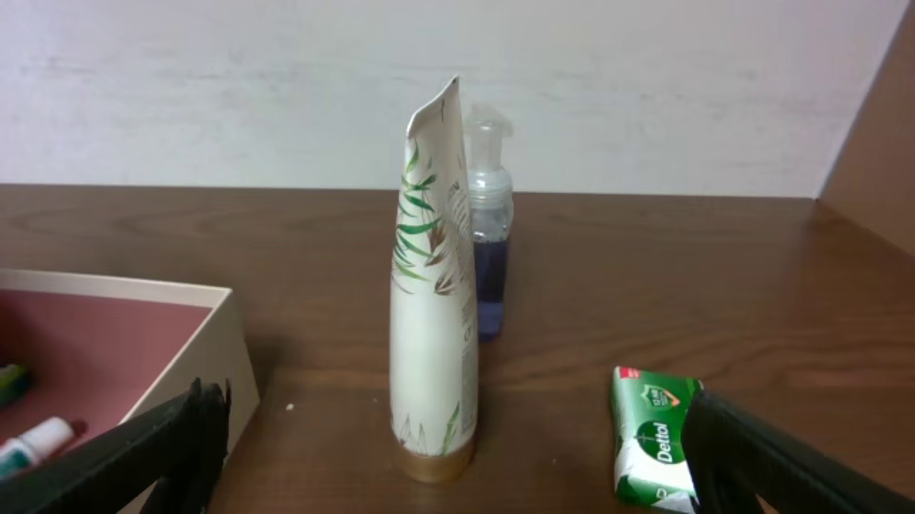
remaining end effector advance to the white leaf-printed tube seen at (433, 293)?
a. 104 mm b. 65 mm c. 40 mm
a
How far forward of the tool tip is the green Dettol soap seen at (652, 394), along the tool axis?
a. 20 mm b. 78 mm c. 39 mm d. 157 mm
d
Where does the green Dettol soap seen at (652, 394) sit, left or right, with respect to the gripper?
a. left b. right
b
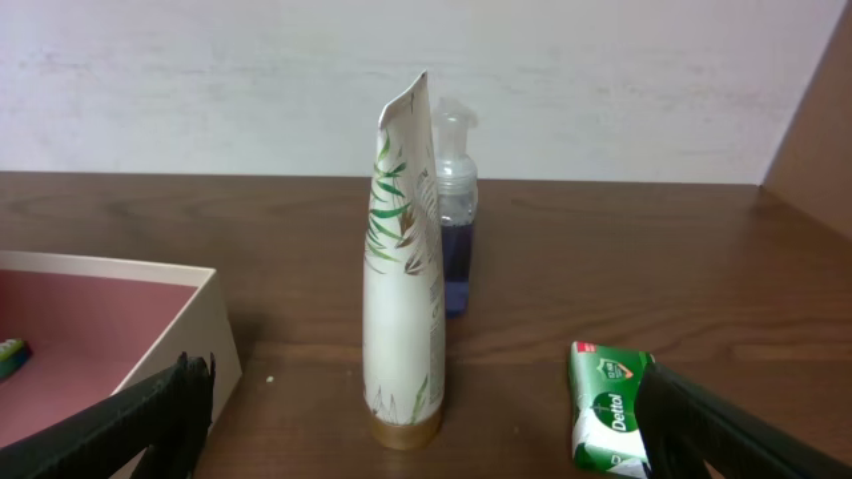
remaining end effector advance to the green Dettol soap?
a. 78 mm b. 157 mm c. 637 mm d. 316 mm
b
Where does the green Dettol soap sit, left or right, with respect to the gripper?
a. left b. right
b
